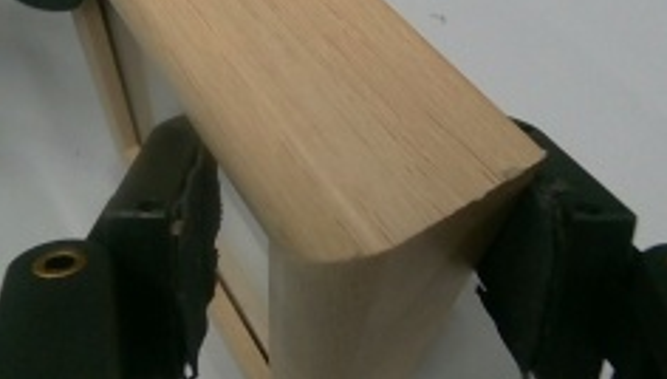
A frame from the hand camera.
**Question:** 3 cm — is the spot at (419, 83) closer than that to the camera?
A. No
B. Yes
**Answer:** A. No

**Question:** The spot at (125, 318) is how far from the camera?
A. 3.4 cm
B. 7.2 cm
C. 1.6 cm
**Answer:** B. 7.2 cm

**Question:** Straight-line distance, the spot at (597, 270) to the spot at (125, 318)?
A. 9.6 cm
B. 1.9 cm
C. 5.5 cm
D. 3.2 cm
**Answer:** C. 5.5 cm

